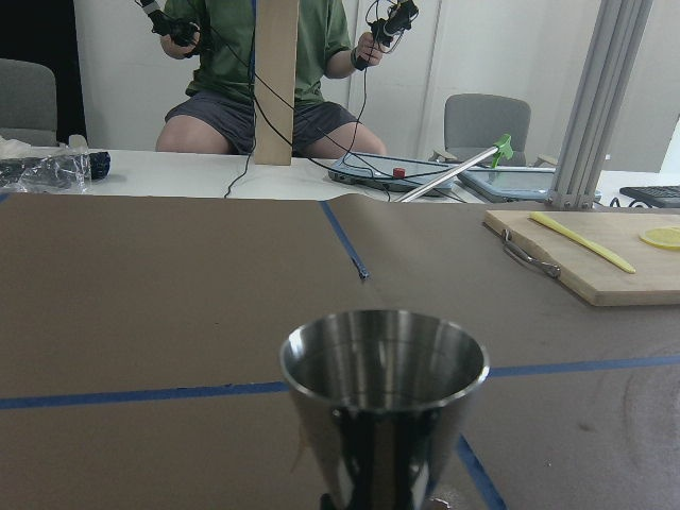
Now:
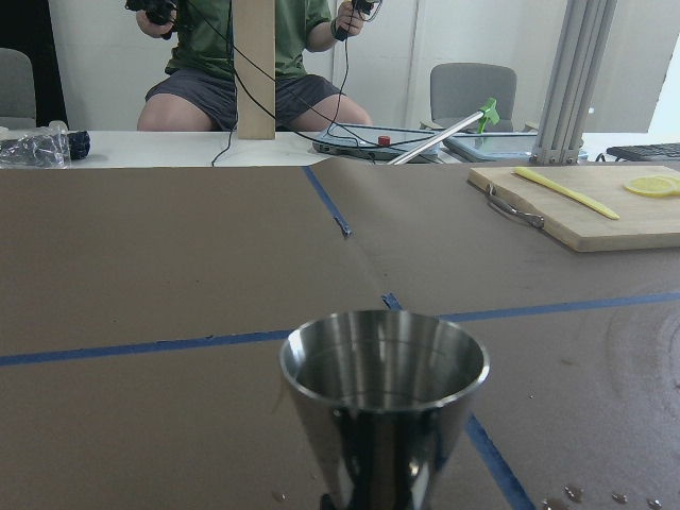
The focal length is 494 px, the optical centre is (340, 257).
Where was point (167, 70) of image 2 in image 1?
[188, 92]
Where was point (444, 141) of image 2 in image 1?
[458, 175]
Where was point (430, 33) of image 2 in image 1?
[447, 64]
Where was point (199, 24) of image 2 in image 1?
[221, 49]
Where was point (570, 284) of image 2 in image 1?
[586, 341]
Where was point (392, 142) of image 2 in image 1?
[407, 175]
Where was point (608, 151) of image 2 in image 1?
[621, 191]
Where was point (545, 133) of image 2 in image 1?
[561, 176]
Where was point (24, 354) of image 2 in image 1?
[46, 395]
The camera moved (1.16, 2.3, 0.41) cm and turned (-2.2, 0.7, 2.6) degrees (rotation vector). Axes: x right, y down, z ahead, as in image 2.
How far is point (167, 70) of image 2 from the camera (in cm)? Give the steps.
In image 1: (188, 92)
Lens distortion: small
Corrected for the turn = (188, 92) rotated by (2.2, -0.7, -2.6) degrees = (171, 77)
Parallax in y = 77 − 70 = 7 px, too small to triangulate
Depth by eye ≈ 158.1 cm
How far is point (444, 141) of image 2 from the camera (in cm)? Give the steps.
In image 1: (458, 175)
Lens distortion: small
Corrected for the turn = (458, 175) rotated by (2.2, -0.7, -2.6) degrees = (448, 150)
Parallax in y = 150 − 141 = 9 px, too small to triangulate
Depth by eye ≈ 128.9 cm
